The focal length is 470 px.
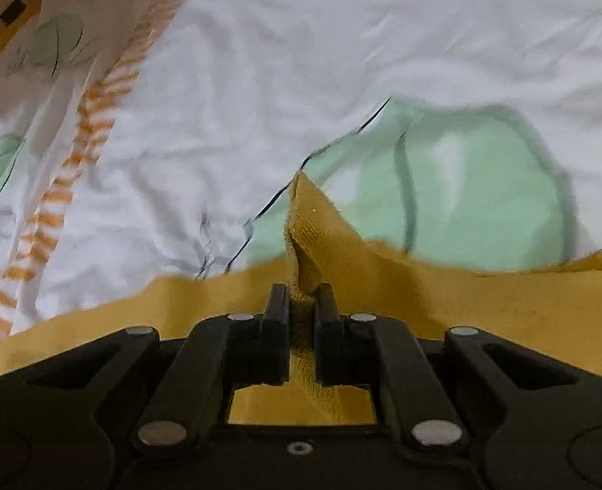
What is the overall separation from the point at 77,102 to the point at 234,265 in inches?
16.23

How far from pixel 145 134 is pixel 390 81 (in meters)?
0.264

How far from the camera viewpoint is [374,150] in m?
0.294

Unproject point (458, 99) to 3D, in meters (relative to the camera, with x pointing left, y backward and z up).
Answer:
(-0.110, -0.300, 0.099)

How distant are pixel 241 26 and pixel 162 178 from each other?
215 mm

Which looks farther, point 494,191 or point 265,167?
point 265,167

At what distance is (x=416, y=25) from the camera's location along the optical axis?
0.363 m

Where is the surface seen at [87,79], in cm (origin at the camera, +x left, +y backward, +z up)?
(30.4, -58.0, 22.6)

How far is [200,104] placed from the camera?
44.7 cm

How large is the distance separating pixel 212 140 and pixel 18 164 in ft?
1.127

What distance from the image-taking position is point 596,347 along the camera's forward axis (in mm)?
185

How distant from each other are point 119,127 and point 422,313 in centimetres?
41.1

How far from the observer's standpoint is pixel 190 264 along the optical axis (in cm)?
34.8

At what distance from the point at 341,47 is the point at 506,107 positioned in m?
0.188

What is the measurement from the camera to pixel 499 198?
0.248 meters

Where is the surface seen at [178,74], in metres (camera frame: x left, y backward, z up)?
(0.142, -0.499, 0.194)

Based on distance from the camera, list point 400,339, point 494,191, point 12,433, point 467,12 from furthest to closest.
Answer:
point 467,12 → point 494,191 → point 400,339 → point 12,433

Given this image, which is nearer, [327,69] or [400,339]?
[400,339]

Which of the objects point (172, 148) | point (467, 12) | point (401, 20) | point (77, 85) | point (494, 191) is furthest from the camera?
point (77, 85)

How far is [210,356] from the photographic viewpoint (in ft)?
0.270

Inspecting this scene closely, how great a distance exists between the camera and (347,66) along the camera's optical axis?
1.243 ft

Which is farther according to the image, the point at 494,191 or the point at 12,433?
the point at 494,191

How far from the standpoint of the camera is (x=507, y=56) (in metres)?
0.296
